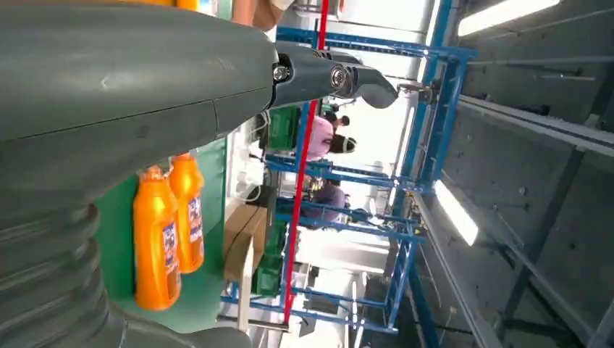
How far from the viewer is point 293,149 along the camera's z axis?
2.410 m

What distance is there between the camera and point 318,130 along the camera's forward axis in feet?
8.240

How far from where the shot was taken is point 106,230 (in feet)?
1.573

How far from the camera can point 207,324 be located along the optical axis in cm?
99.5
